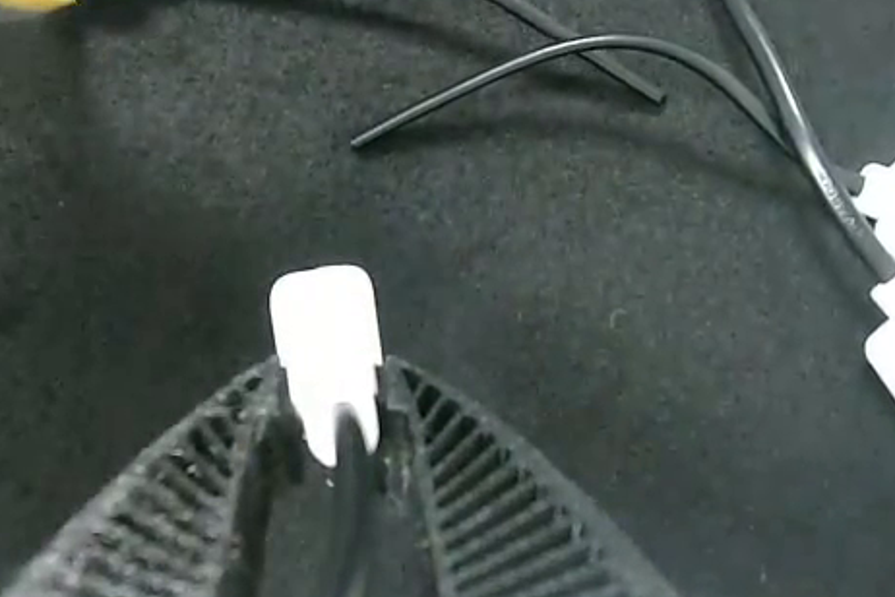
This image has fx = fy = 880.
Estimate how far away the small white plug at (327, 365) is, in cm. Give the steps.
True span ≈ 1.5 cm
Edge pixels: (284, 373), (382, 357)
Apparent span = √((382 − 284)² + (373 − 357)²) = 99 px
Depth = focal length × true span / apparent span = 880 × 1.5 / 99 = 13.3 cm
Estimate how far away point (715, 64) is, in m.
0.211
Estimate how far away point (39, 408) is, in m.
0.192
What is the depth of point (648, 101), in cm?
21.2
